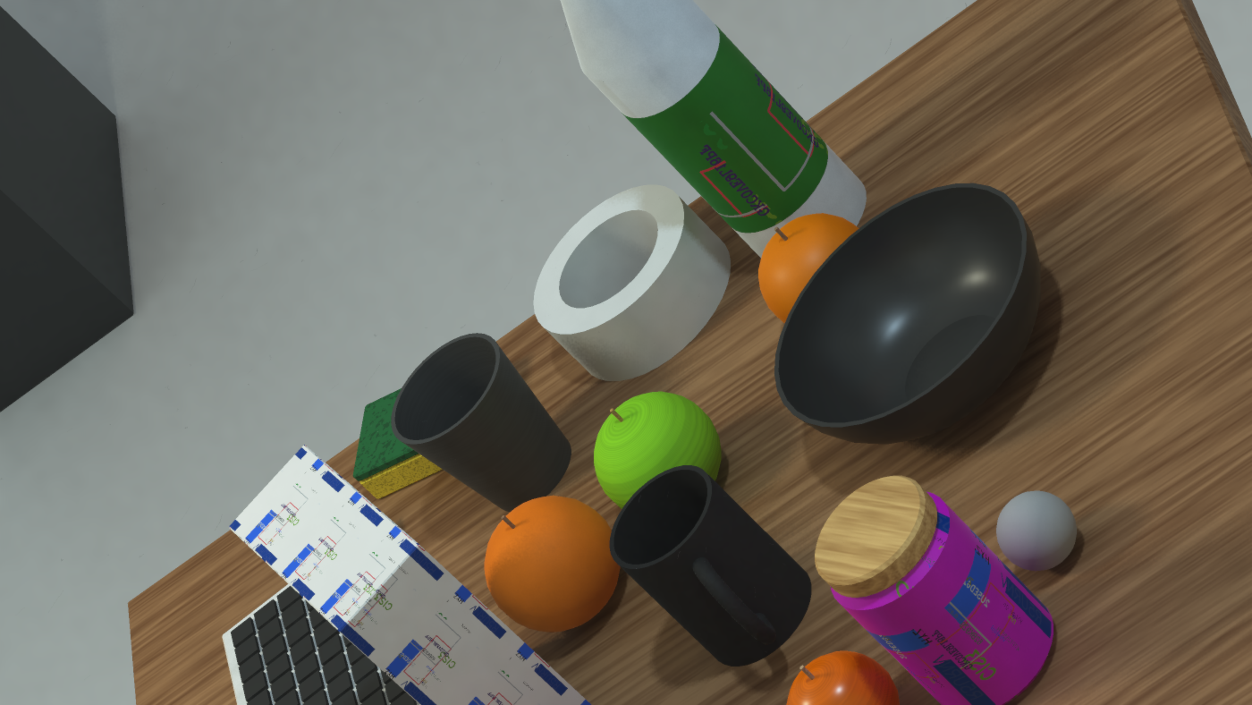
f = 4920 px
Q: I'd like the distance from the camera to the bowl @ (912,318). Measure in centimetres. Roughly is fine. Say it as you would aloud.
A: Two hundred eighty-four centimetres
Q: What's the distance from my viewpoint to the spot at (956,293) (centimetres)? Roughly is fine. Say it as you would aloud.
A: Two hundred eighty-three centimetres
Q: What is the distance between the camera and the spot at (961,385) (centimetres)? Roughly is fine. Say it as you would aloud.
A: Two hundred seventy centimetres
Q: How far is the bowl @ (912,318) located from the ball @ (1036,530) (centimetres)? Roughly is fine. Say it as you would aloud.
A: Twenty-seven centimetres
Q: What's the distance between the mug @ (710,565) and the spot at (956,293) (centimetres)? Roughly is fine. Say it as you would aloud.
A: Twenty-five centimetres
Q: Distance from the spot at (961,385) to the spot at (442,658) (centimetres)? Roughly is fine. Say it as you would aloud.
A: Thirty-two centimetres
Q: I'd like to know the distance between the spot at (913,263) and the spot at (611,361). Measure in centimetres. Roughly is fine. Say it as you would aloud.
A: Twenty-four centimetres
